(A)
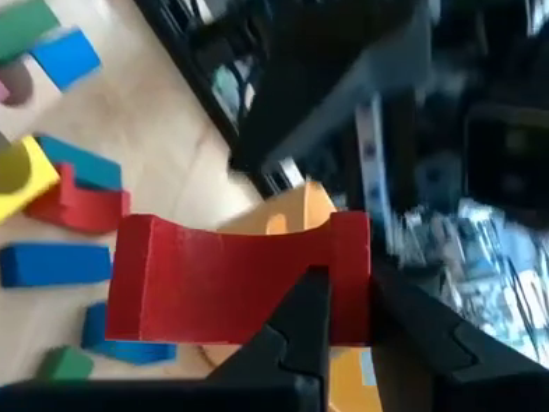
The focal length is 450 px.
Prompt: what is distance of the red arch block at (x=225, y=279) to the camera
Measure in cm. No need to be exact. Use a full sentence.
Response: Seen from the camera, the red arch block at (x=225, y=279) lies at a depth of 11 centimetres.

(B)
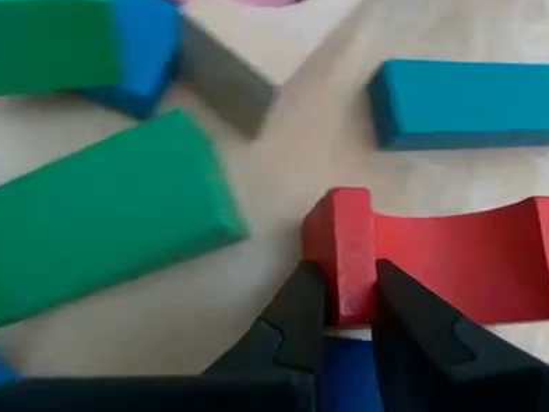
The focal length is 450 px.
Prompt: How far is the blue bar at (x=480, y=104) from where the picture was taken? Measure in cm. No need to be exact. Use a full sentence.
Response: Judging by eye, the blue bar at (x=480, y=104) is 13 centimetres from the camera.

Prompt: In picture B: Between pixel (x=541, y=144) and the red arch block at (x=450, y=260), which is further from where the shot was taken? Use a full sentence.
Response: Given the red arch block at (x=450, y=260) and pixel (x=541, y=144), the farther one from the lens is pixel (x=541, y=144).

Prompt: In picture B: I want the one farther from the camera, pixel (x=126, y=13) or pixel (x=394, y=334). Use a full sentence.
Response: Of pixel (x=126, y=13) and pixel (x=394, y=334), the one farther from the camera is pixel (x=126, y=13).

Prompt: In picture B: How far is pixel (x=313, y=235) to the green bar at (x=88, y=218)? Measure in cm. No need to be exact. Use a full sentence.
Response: The green bar at (x=88, y=218) lies at a distance from pixel (x=313, y=235) of about 5 centimetres.

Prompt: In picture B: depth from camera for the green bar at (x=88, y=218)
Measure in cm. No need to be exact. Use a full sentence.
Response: The green bar at (x=88, y=218) is at a depth of 10 centimetres.

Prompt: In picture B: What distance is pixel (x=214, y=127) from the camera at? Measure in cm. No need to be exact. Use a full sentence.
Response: Judging by eye, pixel (x=214, y=127) is 13 centimetres from the camera.

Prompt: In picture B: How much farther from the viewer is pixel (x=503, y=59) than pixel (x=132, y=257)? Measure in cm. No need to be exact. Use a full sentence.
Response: The distance from the camera to pixel (x=503, y=59) minus the distance to pixel (x=132, y=257) comes out to 6 centimetres.

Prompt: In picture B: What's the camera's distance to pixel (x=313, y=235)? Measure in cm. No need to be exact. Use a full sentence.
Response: The range from the camera to pixel (x=313, y=235) is 11 centimetres.

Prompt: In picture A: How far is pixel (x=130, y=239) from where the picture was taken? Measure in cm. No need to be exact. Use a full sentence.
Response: The camera sees pixel (x=130, y=239) at a depth of 11 centimetres.

